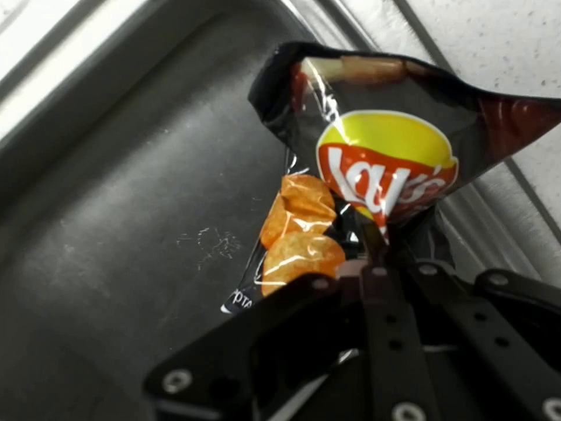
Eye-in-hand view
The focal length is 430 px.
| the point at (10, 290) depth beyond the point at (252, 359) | 336mm |
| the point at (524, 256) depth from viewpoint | 273mm |
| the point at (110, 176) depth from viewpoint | 401mm |
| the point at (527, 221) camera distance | 264mm |
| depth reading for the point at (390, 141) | 141mm |
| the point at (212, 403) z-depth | 81mm |
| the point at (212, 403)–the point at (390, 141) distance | 98mm |
